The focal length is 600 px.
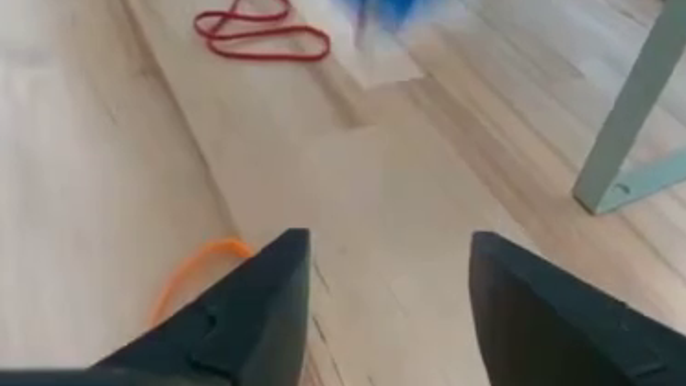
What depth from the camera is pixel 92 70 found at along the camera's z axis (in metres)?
0.30

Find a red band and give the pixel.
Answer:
[262, 26]

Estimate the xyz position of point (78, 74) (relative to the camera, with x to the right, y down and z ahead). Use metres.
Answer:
(-0.132, -0.059, 0.294)

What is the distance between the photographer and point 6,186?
0.789ft

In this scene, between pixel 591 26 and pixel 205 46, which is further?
pixel 591 26

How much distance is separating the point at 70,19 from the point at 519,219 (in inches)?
10.28

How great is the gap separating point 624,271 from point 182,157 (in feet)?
0.64

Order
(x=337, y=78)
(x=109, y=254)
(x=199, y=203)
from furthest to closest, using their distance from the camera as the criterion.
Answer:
(x=337, y=78)
(x=199, y=203)
(x=109, y=254)

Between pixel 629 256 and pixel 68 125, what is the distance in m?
0.26

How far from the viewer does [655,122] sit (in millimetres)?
328

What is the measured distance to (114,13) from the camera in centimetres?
33.5

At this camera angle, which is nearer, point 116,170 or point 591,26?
point 116,170

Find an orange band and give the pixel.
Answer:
[199,263]

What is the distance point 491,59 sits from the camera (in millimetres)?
351

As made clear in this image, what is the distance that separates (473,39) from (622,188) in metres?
0.13

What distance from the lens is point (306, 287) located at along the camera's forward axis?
96mm

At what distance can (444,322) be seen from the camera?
223 millimetres

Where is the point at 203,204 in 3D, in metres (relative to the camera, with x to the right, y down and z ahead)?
(-0.058, 0.005, 0.247)

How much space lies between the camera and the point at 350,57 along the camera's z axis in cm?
33.4
